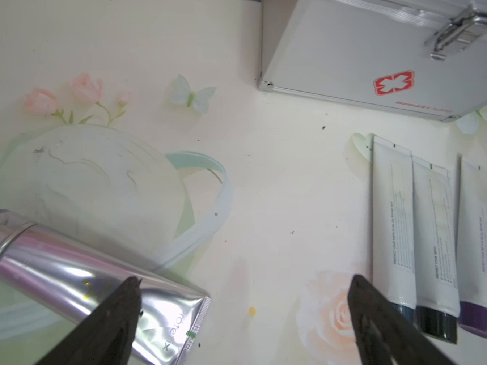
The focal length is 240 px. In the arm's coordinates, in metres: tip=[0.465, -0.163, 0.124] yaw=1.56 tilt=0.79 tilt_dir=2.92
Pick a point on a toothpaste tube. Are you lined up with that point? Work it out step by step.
Toothpaste tube: pixel (69, 267)
Where the gripper would land if it went straight down: (222, 262)
Offset right in the picture ≈ -0.104 m
Offset up in the picture ≈ 0.002 m
Picture right, in the arm's axes = (cos(yaw), sin(yaw)) = (cos(1.56), sin(1.56)) = (0.011, 1.000)
Picture up, in the arm's axes = (-sin(yaw), cos(yaw)) = (-1.000, 0.011)
Move = offset right * picture right + offset up * picture up = -0.104 * (0.011, 1.000) + 0.002 * (-1.000, 0.011) = (-0.003, -0.104) m
New position = tip + move = (0.465, -0.163) + (-0.003, -0.104) = (0.462, -0.267) m
Length of the move = sqrt((-0.003)^2 + (-0.104)^2) = 0.104 m
Lined up (within 0.02 m)? 0.104 >= 0.02, so no
